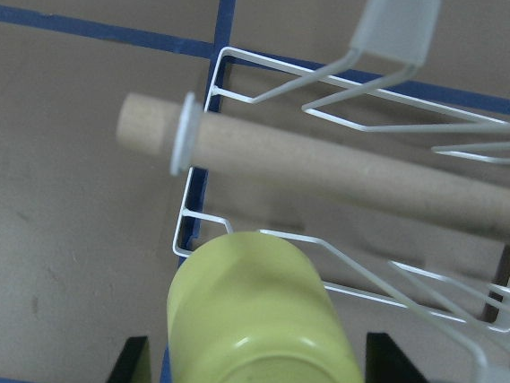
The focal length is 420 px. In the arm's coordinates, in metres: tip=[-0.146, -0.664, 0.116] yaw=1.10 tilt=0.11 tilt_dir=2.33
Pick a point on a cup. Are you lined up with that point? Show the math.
Cup: at (259, 317)
Spot straight below the gripper: (255, 349)
Gap right in the picture ≈ -0.003 m
Gap up in the picture ≈ 0.023 m
Picture right, in the arm's axes = (cos(yaw), sin(yaw)) = (cos(1.10), sin(1.10)) = (0.454, 0.891)
Picture up, in the arm's axes = (-sin(yaw), cos(yaw)) = (-0.891, 0.454)
Move = gap right × picture right + gap up × picture up = -0.003 × (0.454, 0.891) + 0.023 × (-0.891, 0.454) = (-0.022, 0.008) m
Goal = tip + move = (-0.146, -0.664) + (-0.022, 0.008) = (-0.168, -0.656) m
Length of the move = √((-0.022)² + 0.008²) = 0.023 m
Lined up (within 0.02 m)? 0.023 ≥ 0.02, so no
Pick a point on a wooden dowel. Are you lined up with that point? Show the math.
Wooden dowel: at (340, 172)
Spot straight below the gripper: (255, 349)
Gap right in the picture ≈ 0.015 m
Gap up in the picture ≈ 0.064 m
Picture right, in the arm's axes = (cos(yaw), sin(yaw)) = (cos(1.10), sin(1.10)) = (0.454, 0.891)
Picture up, in the arm's axes = (-sin(yaw), cos(yaw)) = (-0.891, 0.454)
Move = gap right × picture right + gap up × picture up = 0.015 × (0.454, 0.891) + 0.064 × (-0.891, 0.454) = (-0.050, 0.042) m
Goal = tip + move = (-0.146, -0.664) + (-0.050, 0.042) = (-0.196, -0.622) m
Length of the move = √((-0.050)² + 0.042²) = 0.065 m
Lined up (within 0.02 m)? 0.065 ≥ 0.02, so no
